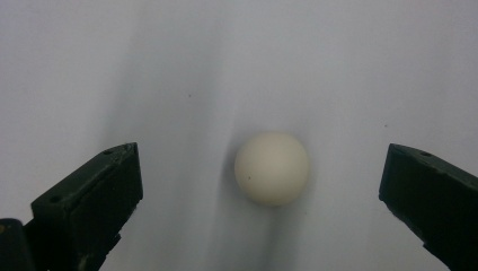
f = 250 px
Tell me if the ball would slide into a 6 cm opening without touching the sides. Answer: yes
